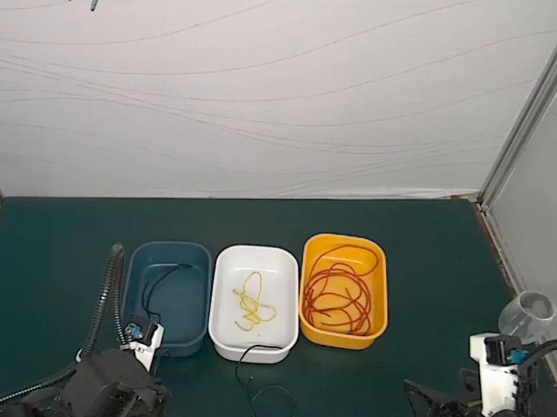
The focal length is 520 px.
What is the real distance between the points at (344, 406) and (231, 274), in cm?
33.7
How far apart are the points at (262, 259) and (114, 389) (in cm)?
60.0
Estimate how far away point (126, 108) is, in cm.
107.9
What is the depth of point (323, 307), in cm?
102.6
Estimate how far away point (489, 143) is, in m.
1.163
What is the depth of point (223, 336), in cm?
100.0
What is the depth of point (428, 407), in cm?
61.4
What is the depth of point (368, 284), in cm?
107.8
